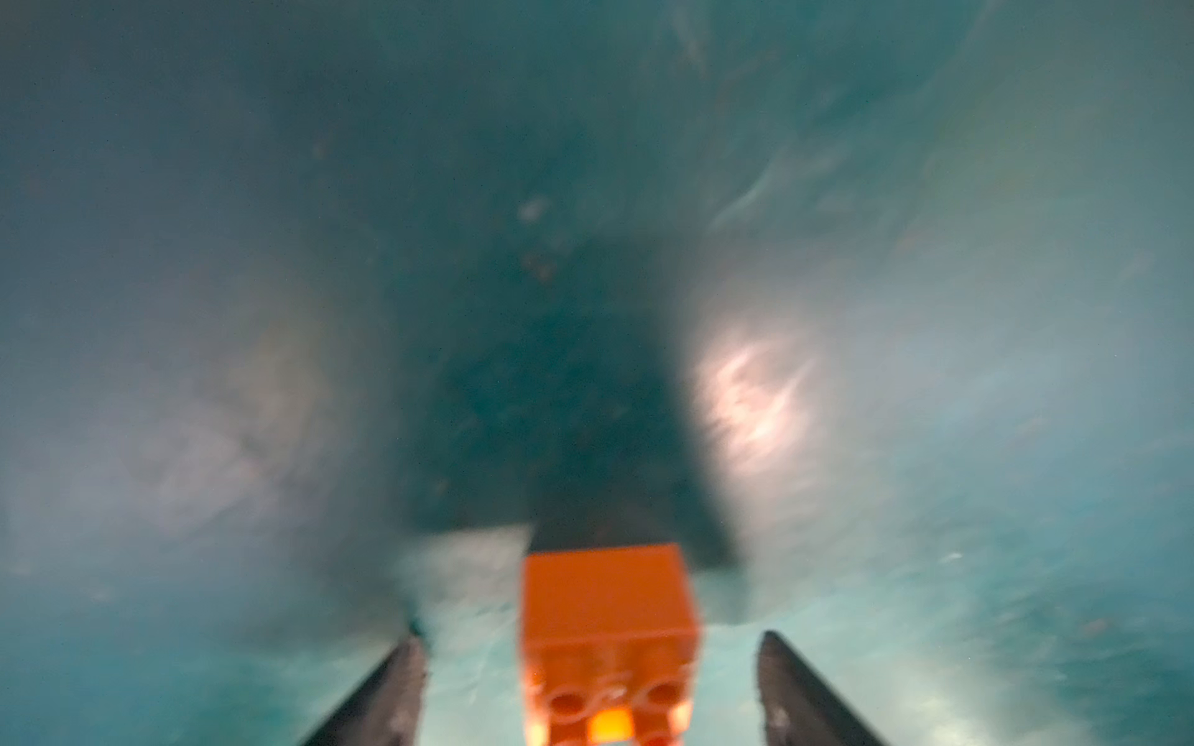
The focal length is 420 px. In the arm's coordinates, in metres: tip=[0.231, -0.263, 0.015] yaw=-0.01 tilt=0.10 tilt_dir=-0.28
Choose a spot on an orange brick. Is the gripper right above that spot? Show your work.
Orange brick: pixel (607, 620)
Going straight down, the gripper lands at: (591, 629)
Offset right in the image ≈ 0.002 m
Offset up in the image ≈ 0.023 m
Image right, in the arm's axes = (cos(yaw), sin(yaw)) = (cos(-0.01), sin(-0.01)) = (1.000, -0.010)
Image up, in the arm's axes = (-sin(yaw), cos(yaw)) = (0.010, 1.000)
Move = offset right × image right + offset up × image up = 0.002 × (1.000, -0.010) + 0.023 × (0.010, 1.000) = (0.002, 0.023) m
Target = tip + move = (0.231, -0.263) + (0.002, 0.023) = (0.233, -0.240) m
Distance to move = √(0.002² + 0.023²) = 0.023 m
Lined up (within 0.02 m)? 0.023 ≥ 0.02, so no
